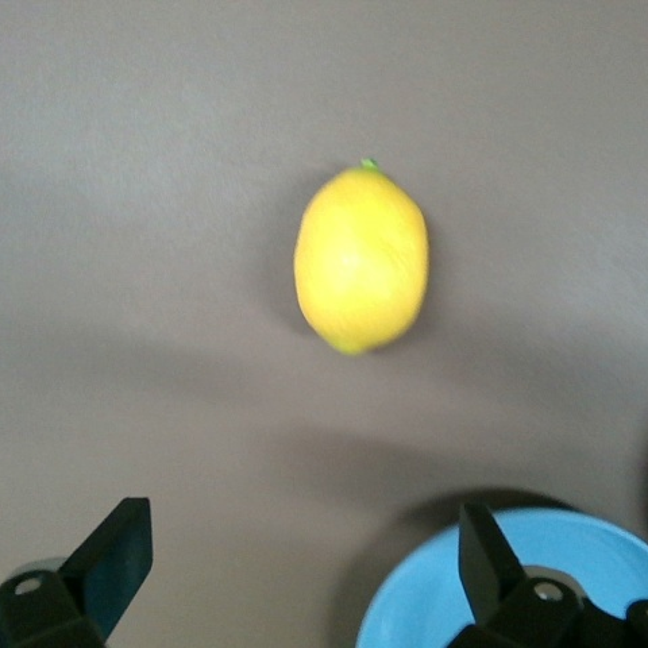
Q: Where does the bright blue plate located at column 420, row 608 sit laterally compared with the fingertips? Roughly is fine. Answer in a sentence.
A: It comes to 6 cm to the right.
Q: Quick sanity check: is the lemon closer than 20 cm to the end effector tips? Answer yes or no.
A: yes
Q: Distance from the jaw tips to the bright blue plate along the approach axis? Roughly is fine. Tell me briefly.
A: Around 13 cm to go.
